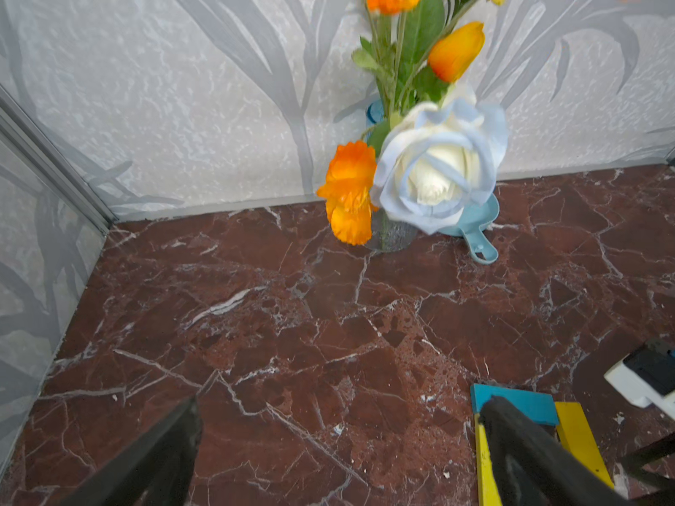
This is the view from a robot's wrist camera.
Need depth of the surface at (x=410, y=204) from the camera. Report lengths in centimetres. -> 18.0 centimeters
Need depth of the surface at (x=134, y=266) from the camera. Report lengths in centimetres. -> 47.0 centimeters
Need depth of the surface at (x=349, y=480) from the camera. Report lengths in centimetres. -> 30.4 centimeters
Need depth of the surface at (x=560, y=409) from the camera. Report lengths in centimetres. -> 32.2 centimeters
